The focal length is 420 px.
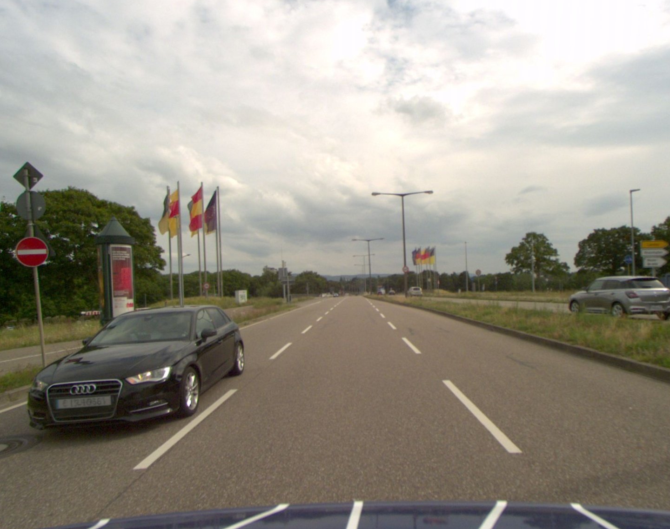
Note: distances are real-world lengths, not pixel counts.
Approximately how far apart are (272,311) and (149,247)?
19943 millimetres

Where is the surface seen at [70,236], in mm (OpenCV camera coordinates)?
(-21609, -2161, 36410)

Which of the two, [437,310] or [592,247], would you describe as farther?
[592,247]

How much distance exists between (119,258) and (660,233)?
245 feet

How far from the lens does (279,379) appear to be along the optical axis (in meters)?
7.97

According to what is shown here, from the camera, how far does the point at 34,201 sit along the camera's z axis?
133ft

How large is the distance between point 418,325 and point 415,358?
876 cm

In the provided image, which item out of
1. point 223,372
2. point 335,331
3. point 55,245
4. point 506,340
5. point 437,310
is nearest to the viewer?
point 223,372

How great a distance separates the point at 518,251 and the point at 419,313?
52.0 m

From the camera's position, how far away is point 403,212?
39.1 m

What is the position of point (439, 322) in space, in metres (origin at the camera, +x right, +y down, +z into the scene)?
(4.92, 2.73, 19.30)

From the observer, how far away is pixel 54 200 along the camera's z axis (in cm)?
3938

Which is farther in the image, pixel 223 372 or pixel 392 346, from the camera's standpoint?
pixel 392 346

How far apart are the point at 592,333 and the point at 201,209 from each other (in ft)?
218

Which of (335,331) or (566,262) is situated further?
(566,262)

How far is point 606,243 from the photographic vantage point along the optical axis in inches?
2456

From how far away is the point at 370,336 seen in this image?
1534 centimetres

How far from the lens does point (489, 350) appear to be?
10905mm

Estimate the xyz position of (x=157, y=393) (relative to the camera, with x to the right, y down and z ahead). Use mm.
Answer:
(-2056, 1521, 4995)

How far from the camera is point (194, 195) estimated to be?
231 ft

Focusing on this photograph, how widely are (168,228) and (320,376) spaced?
69521 mm

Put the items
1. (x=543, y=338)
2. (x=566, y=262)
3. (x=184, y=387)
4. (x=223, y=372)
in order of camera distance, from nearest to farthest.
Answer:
1. (x=184, y=387)
2. (x=223, y=372)
3. (x=543, y=338)
4. (x=566, y=262)

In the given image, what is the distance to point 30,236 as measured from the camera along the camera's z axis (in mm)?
36538
